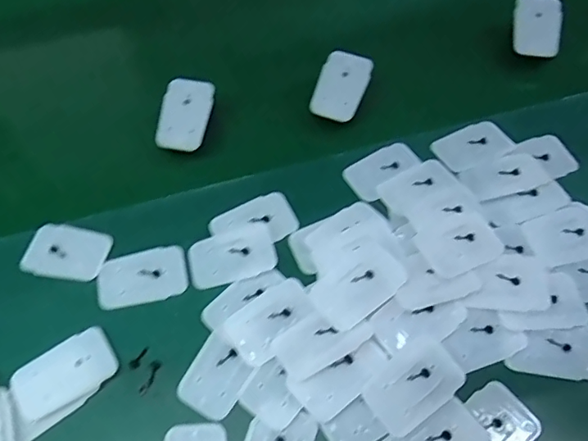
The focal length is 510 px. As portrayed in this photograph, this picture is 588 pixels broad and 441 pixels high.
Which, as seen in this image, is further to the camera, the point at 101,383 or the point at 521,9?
the point at 521,9

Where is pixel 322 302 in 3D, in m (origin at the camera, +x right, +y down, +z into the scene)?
(0.022, 0.063, 0.391)

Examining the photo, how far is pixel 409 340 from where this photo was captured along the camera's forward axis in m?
0.374

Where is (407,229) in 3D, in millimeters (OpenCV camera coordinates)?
(93, 8, 420)

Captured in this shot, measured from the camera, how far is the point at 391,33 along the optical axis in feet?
2.791

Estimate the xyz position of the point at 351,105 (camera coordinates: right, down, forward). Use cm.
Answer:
(5.6, -11.2, 49.6)

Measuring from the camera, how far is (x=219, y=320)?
0.399 m

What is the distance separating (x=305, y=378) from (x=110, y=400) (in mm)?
143

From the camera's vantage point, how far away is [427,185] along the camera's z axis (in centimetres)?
45.3

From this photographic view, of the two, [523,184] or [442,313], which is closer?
[442,313]

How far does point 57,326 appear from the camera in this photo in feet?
1.309

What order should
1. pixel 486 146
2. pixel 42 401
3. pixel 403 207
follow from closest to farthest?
pixel 42 401 → pixel 403 207 → pixel 486 146

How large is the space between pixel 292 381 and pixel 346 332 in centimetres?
5.2

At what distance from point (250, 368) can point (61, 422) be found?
0.138 m

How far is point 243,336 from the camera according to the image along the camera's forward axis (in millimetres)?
388

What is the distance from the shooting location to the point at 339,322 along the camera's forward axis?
380 millimetres

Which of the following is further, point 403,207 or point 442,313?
point 403,207

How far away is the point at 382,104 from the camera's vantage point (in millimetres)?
944

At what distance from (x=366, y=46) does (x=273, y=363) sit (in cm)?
69.1

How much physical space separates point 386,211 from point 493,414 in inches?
6.94

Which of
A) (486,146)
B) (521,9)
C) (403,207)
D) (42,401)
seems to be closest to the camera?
(42,401)

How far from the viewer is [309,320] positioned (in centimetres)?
38.6

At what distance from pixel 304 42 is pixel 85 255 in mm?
724
